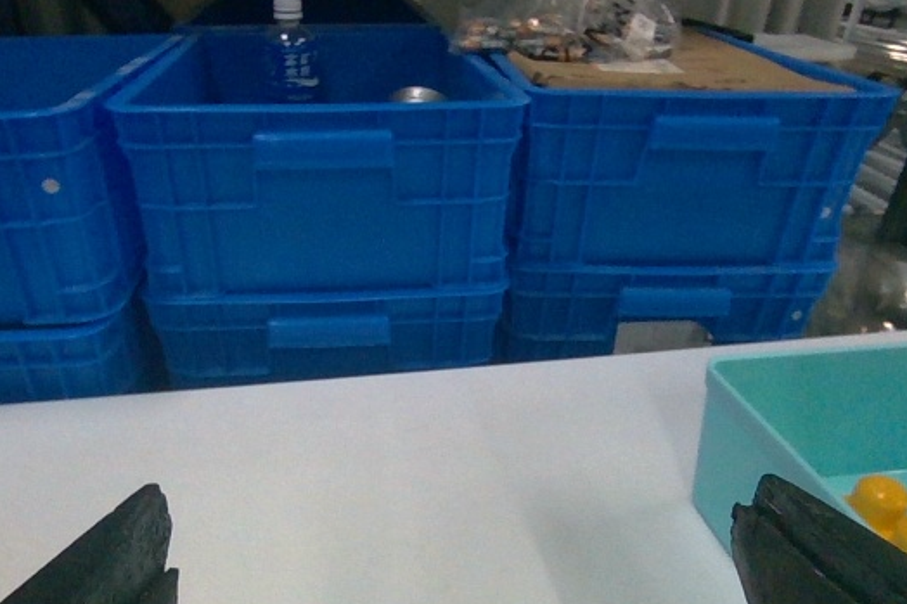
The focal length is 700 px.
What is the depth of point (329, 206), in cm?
55.4
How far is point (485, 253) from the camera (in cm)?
59.7
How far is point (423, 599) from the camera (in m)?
0.385
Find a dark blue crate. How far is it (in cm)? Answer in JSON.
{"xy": [636, 179], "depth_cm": 60.5}
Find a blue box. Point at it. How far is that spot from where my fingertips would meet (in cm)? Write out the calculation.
Where the fingertips would meet: at (461, 494), depth: about 10.0 cm
Blue box: at (352, 192), depth: about 55.0 cm
Ahead = object depth - fingertip depth = 55.0 - 10.0 = 45.0 cm
Right of the fingertips: about -4.7 cm
Down from the fingertips: about -13.5 cm
Straight-line distance = sqrt(ahead^2 + right^2 + down^2) = sqrt(45.0^2 + (-4.7)^2 + (-13.5)^2) = 47.2 cm
